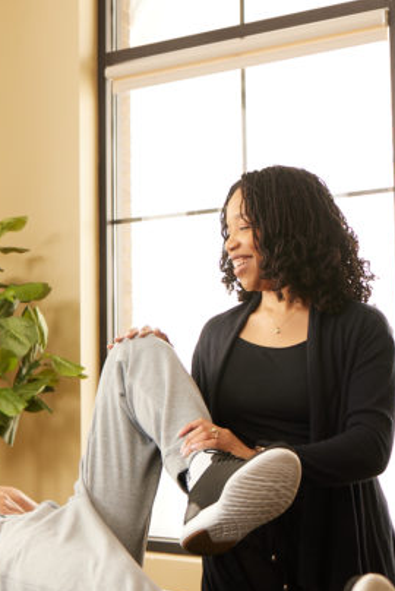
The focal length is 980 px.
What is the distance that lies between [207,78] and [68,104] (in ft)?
1.62

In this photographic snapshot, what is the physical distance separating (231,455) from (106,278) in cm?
189

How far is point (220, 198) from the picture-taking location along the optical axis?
3.27 m

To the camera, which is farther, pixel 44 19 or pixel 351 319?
pixel 44 19

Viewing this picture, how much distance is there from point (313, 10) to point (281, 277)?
1501mm

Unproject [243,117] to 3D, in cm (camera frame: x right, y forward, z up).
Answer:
(15, 325, 58)

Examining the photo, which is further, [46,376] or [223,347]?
[46,376]

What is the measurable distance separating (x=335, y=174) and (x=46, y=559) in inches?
74.1

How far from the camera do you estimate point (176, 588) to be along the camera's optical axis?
3.02 meters

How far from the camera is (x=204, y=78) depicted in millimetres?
3344

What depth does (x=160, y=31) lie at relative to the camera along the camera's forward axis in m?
3.44

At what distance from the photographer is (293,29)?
122 inches

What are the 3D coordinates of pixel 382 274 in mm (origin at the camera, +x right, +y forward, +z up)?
(554, 2966, 62)

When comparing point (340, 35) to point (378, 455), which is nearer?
point (378, 455)

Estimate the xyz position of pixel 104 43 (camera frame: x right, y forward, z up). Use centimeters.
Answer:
(-33, 351, 90)

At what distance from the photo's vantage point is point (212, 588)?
184 centimetres

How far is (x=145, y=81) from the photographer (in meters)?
3.39

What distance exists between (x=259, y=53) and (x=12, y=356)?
125 cm

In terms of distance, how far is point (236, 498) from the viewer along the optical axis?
1424mm

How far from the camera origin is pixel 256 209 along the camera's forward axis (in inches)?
76.3

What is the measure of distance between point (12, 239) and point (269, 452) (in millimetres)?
2254
